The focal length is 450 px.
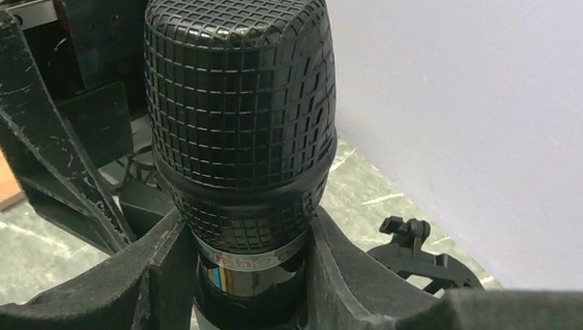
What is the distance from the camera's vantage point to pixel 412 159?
590 millimetres

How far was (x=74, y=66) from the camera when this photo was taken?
0.603ft

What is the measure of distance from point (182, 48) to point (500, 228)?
0.53 m

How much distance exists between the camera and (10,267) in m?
0.45

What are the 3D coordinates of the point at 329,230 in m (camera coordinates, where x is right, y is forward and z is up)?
(0.010, 0.119, -0.017)

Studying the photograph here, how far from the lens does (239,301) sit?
0.13 m

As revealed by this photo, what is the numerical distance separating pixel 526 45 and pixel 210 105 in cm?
43.2

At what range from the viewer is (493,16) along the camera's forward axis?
1.453 ft

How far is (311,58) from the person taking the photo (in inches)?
3.45

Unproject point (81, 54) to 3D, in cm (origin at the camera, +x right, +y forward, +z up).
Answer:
(-8.6, 17.8, 4.5)

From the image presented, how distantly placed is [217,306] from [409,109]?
47.5cm

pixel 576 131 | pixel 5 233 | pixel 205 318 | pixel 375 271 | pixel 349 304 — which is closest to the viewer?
pixel 349 304

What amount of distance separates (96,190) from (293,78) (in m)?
0.12

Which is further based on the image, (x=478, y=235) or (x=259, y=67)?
(x=478, y=235)

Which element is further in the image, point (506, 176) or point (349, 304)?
point (506, 176)

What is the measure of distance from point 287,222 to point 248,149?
26 mm

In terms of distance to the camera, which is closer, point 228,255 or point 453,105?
point 228,255

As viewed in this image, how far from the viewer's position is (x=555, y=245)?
19.40 inches

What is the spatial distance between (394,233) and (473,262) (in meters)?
0.27

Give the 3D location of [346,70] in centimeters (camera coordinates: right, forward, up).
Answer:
(7.4, 61.7, 12.9)

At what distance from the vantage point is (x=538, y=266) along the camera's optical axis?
1.699 ft

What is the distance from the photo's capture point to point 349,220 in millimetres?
575

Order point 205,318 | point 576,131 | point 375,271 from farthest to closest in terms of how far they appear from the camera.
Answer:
point 576,131 → point 205,318 → point 375,271
